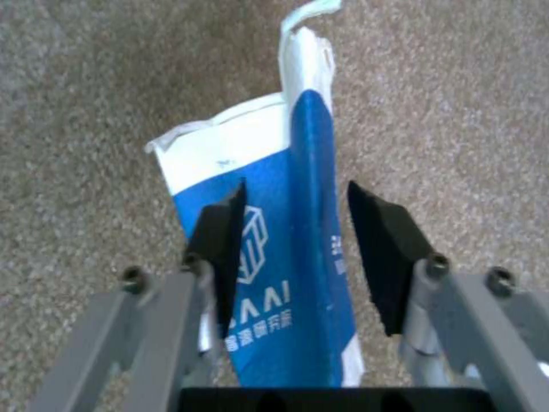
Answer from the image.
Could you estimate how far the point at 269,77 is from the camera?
0.203 meters.
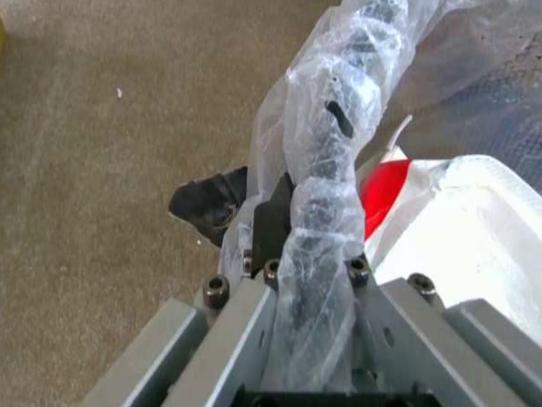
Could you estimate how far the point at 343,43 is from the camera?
0.119 meters.
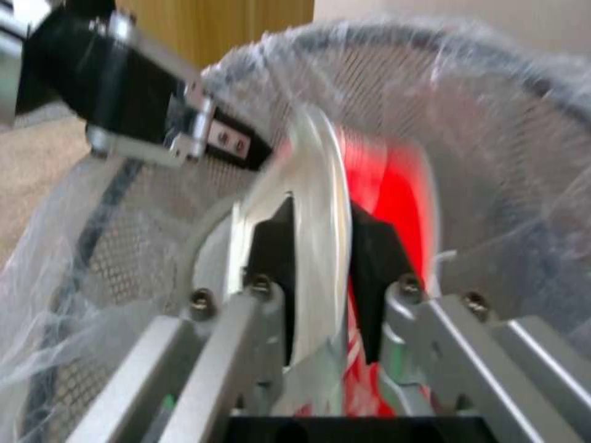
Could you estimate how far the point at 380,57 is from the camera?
0.163 meters.
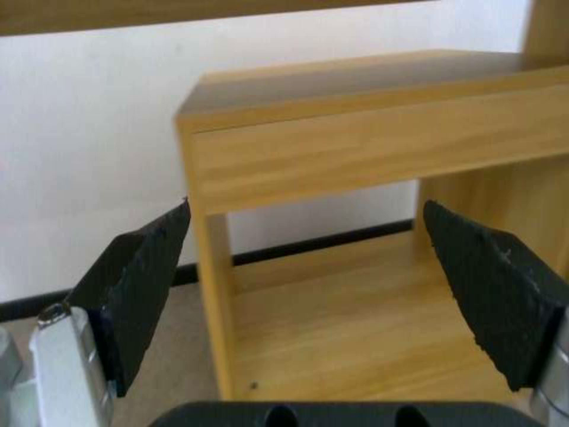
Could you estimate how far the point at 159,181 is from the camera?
0.802 meters.
